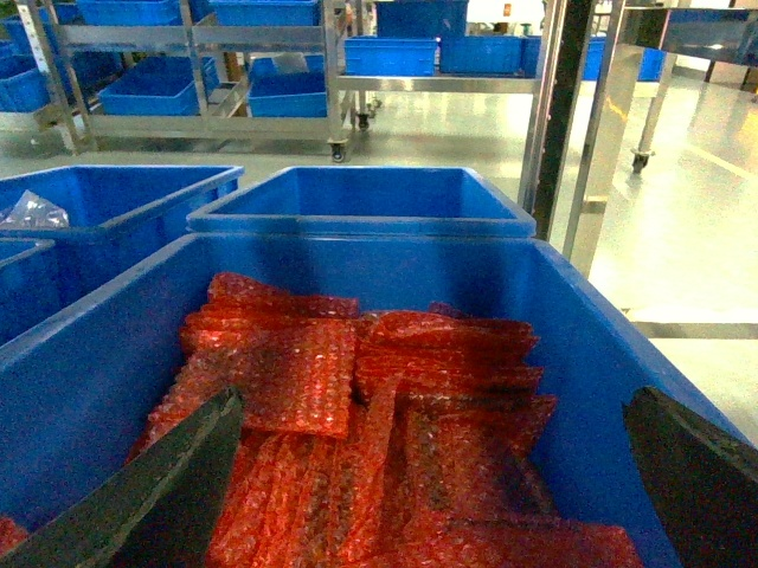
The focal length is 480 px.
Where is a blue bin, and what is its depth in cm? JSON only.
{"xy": [282, 204], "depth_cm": 77.9}
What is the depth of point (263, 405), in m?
0.325
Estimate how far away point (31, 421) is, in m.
0.246
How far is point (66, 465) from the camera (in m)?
0.269
